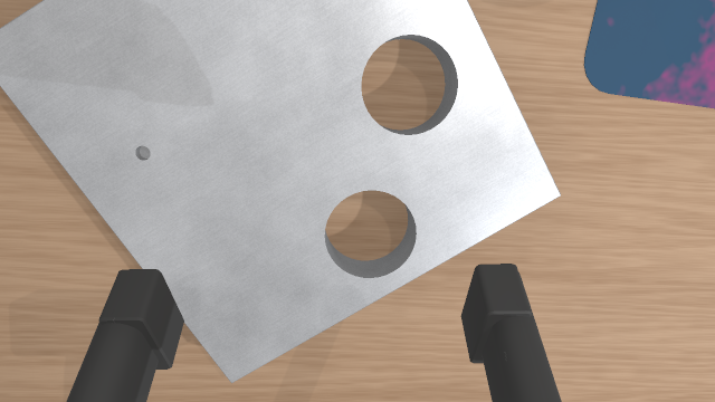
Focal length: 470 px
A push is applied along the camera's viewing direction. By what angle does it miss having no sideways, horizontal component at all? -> 15°
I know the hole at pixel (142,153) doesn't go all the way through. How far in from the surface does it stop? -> 4 mm
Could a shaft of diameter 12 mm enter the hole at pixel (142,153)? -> no
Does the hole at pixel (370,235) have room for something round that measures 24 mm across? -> yes
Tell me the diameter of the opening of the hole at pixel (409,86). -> 41 mm
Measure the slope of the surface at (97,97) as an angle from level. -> 0°
